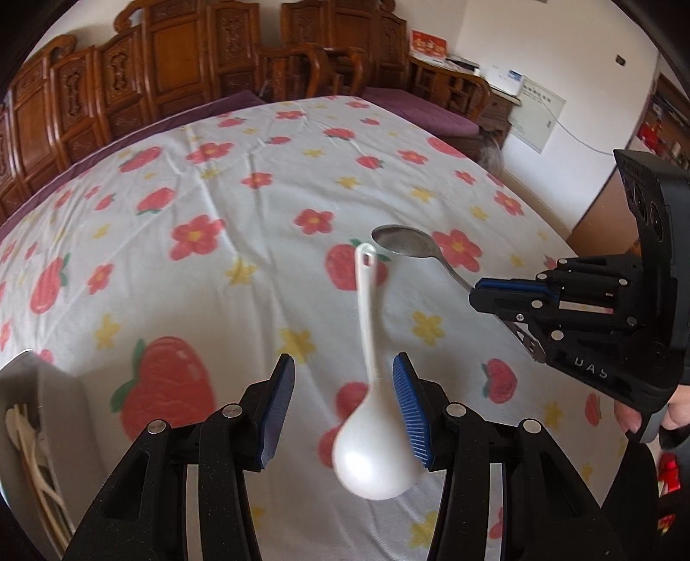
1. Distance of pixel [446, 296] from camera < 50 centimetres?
Yes.
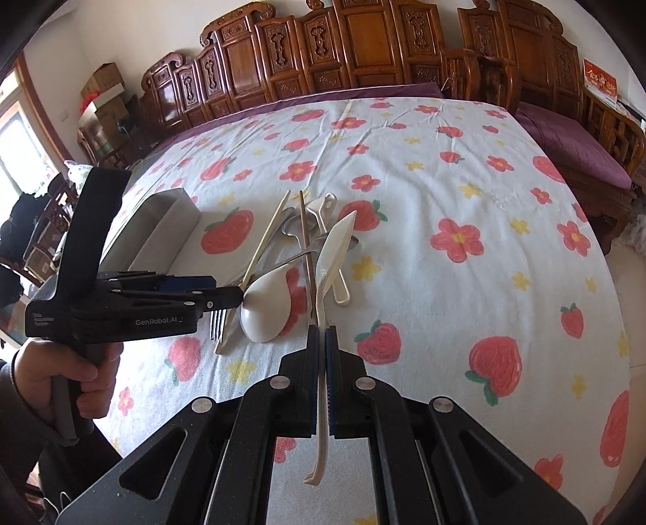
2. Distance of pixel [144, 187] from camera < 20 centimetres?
No.
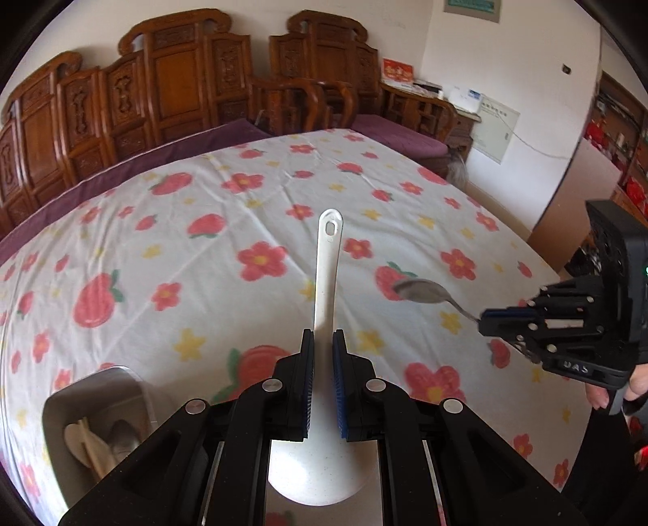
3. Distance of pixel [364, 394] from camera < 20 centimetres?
Yes.
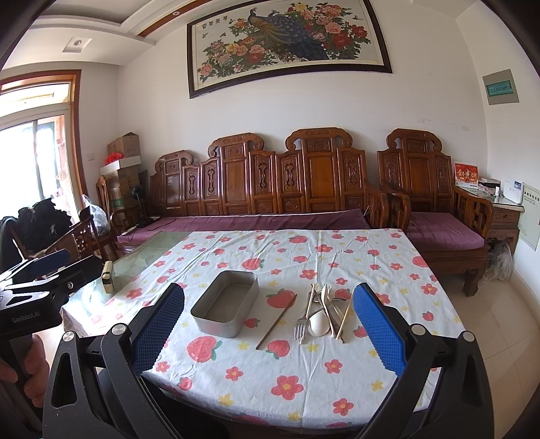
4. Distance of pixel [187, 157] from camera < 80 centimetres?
No.
